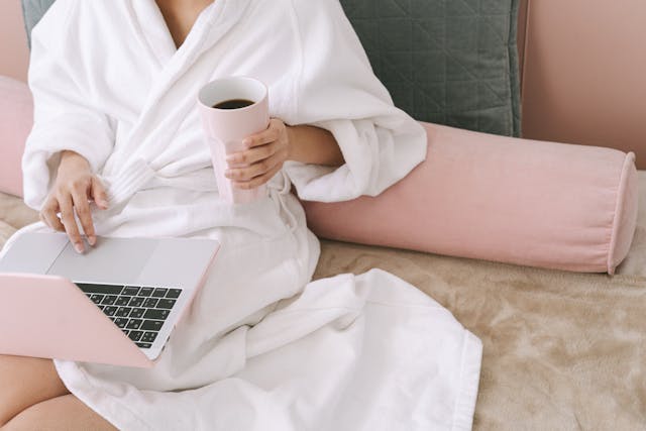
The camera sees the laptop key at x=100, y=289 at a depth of 4.4 ft.
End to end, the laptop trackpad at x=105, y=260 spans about 0.4 ft.
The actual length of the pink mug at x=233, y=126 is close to 0.5 ft.
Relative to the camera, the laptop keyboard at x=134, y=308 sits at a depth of 4.3 ft.
